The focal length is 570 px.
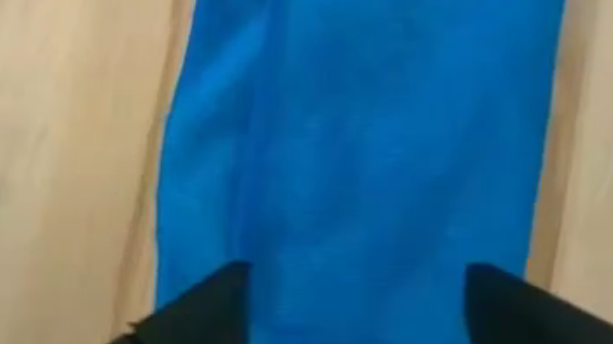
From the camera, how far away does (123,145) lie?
18.3cm

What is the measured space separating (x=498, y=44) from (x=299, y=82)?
6.9 centimetres

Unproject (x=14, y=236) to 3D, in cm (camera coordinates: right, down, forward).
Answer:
(-9.2, 2.0, 17.7)

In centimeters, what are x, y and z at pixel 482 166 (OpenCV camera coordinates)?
(5.8, -0.2, 18.6)

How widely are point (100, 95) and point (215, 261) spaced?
66 millimetres

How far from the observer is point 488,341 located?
0.306 feet

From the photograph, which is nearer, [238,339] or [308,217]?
[238,339]

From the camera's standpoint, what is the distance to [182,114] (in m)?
0.18

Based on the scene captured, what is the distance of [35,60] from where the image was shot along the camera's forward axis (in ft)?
0.60

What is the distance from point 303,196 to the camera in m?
0.18

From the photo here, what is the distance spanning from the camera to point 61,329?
176mm

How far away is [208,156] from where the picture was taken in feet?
0.59

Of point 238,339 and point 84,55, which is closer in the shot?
point 238,339

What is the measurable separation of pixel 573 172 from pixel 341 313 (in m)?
0.10

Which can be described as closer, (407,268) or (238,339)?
(238,339)

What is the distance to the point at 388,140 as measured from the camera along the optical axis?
0.18 metres

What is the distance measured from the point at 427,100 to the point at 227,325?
0.12 m

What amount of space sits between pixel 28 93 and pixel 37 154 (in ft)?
0.07

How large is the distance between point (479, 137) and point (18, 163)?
0.488 ft

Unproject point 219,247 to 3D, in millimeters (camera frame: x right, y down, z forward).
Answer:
(-27, 24, 177)

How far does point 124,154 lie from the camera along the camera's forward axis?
18.3 cm
